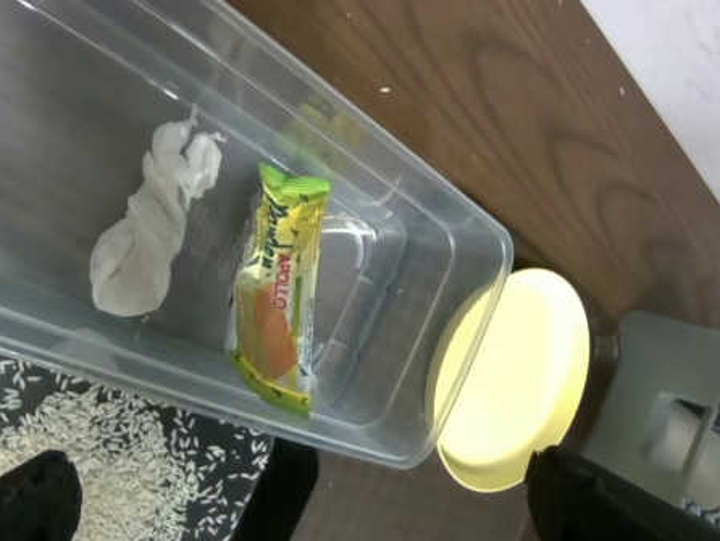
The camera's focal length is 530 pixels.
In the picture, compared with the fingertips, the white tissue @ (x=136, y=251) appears higher.
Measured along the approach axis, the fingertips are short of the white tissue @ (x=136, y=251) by 159 millimeters.
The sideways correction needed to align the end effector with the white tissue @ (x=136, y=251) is 76 millimeters to the left.
